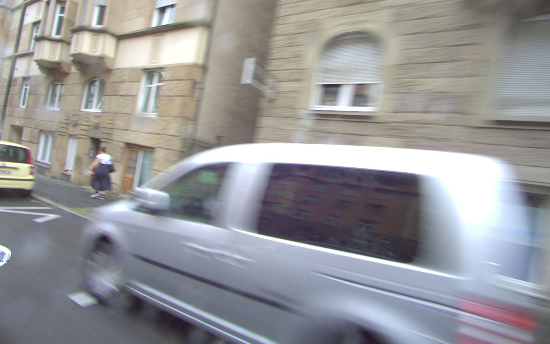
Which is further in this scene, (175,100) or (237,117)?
(237,117)

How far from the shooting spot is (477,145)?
5241 millimetres

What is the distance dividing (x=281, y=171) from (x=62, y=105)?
16229mm

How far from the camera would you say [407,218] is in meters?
1.73

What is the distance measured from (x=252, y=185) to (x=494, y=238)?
1519 millimetres

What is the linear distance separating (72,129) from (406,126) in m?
14.3

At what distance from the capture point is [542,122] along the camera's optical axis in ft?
15.6

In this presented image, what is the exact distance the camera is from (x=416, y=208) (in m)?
1.64

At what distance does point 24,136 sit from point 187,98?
1308 centimetres

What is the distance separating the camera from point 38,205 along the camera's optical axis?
25.3ft

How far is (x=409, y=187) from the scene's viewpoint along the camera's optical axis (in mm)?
1747

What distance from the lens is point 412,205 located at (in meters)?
1.65

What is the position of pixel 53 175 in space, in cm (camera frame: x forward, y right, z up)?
(1337, -1050, 21)

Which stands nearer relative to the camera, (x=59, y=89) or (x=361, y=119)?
(x=361, y=119)

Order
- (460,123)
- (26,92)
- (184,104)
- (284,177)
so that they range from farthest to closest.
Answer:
(26,92) → (184,104) → (460,123) → (284,177)

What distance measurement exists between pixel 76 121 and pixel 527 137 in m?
15.8

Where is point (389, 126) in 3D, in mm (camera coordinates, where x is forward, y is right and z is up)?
(6036, 2426, 1096)

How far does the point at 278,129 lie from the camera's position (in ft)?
24.4

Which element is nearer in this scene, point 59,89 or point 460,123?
point 460,123

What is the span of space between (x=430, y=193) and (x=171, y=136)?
30.4 feet

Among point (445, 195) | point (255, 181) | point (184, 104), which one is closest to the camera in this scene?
point (445, 195)

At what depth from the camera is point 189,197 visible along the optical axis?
2.77 metres

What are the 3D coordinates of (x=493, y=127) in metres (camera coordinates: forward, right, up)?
(5.15, 3.97, 0.91)
